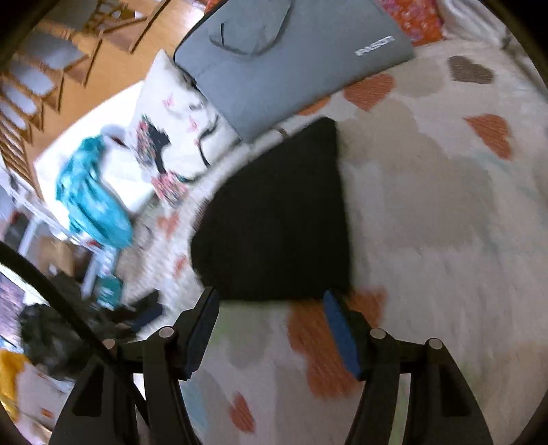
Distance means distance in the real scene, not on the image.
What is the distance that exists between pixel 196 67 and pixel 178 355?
45.4 centimetres

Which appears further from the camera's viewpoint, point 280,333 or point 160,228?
point 160,228

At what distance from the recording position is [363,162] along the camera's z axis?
192mm

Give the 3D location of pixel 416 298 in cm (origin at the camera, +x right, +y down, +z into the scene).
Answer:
(9.9, 4.3, 11.5)

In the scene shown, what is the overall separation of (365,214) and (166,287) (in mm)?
432

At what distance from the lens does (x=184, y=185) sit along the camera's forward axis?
50.1 cm

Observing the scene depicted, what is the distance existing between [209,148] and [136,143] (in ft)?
0.875

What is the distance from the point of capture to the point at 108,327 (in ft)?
0.426

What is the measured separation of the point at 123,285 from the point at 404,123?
0.820 meters

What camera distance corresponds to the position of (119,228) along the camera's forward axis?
2.146 feet

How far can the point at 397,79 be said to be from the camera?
18.9 centimetres

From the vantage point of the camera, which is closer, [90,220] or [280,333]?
[280,333]

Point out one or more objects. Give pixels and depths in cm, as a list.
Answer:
- teal cloth (92,202): 55.5 cm

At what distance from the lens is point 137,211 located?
710 millimetres

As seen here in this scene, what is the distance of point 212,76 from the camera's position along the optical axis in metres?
0.309

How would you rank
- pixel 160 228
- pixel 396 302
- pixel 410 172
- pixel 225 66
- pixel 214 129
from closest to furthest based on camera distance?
pixel 396 302 < pixel 410 172 < pixel 225 66 < pixel 214 129 < pixel 160 228

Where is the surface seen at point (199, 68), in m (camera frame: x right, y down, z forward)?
(-0.140, -0.324, 0.298)

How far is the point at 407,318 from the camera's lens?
0.372 ft
